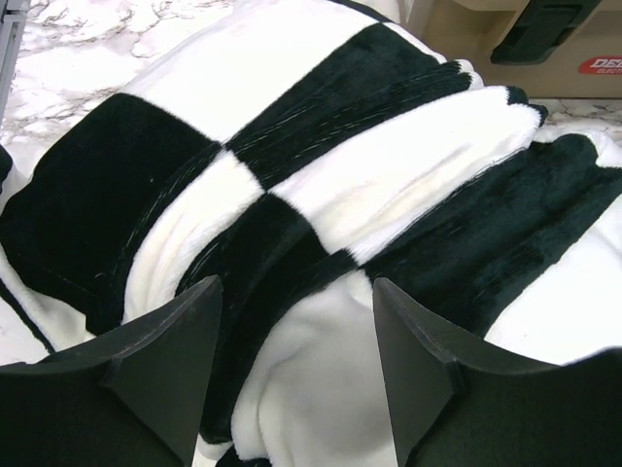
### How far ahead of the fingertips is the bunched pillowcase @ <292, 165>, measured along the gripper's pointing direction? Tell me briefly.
The approach depth from the fingertips to the bunched pillowcase @ <292, 165> is about 7.8 centimeters.

